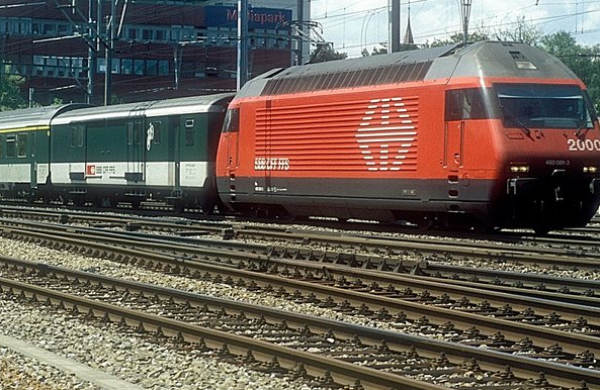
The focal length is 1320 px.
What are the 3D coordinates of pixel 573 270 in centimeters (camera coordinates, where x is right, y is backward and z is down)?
(382, -1847, 105)

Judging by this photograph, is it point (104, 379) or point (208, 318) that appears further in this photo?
point (208, 318)

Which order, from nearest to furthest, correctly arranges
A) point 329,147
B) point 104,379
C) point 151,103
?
point 104,379 < point 329,147 < point 151,103

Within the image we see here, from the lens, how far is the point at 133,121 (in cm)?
3369

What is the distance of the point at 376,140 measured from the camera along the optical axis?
23671 mm

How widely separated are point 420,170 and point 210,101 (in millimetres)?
9147

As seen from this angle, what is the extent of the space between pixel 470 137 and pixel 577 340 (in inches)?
429

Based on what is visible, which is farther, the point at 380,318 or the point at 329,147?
the point at 329,147

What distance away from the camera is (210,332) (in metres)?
11.9

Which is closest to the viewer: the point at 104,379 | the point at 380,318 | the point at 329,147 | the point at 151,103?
the point at 104,379

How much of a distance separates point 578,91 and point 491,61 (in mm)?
1800

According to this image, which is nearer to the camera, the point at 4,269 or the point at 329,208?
the point at 4,269

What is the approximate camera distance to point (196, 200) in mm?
31153

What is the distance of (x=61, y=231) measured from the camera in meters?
25.8

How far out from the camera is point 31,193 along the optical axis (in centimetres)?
4034

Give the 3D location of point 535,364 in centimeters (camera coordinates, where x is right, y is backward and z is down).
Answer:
(175, -980, 126)

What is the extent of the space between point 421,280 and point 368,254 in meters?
4.88

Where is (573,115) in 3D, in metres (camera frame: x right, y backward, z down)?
(4.60, -22.24, -1.34)

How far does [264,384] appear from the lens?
10135 mm

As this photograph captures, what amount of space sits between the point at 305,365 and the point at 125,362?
68.3 inches

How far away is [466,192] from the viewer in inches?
852

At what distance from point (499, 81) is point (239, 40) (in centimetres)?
1669

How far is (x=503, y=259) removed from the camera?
19820 mm
